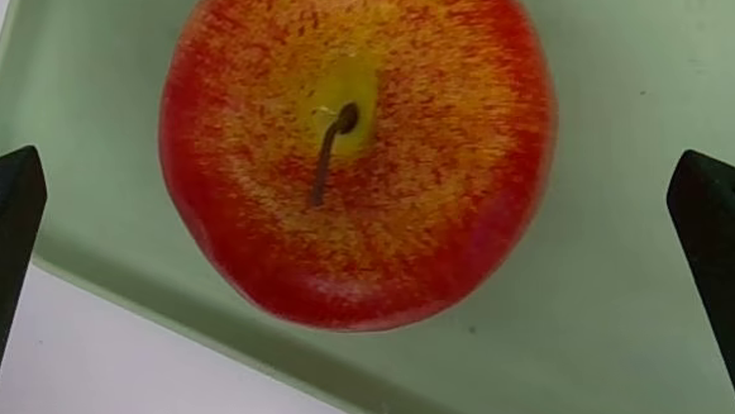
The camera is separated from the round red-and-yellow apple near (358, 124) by 0.146 meters.
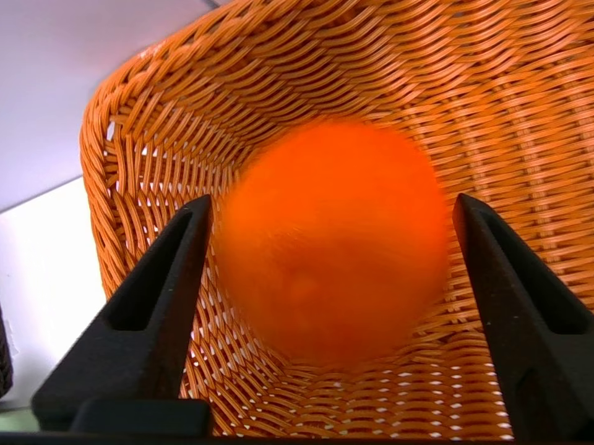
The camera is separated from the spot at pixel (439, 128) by 0.195 meters.
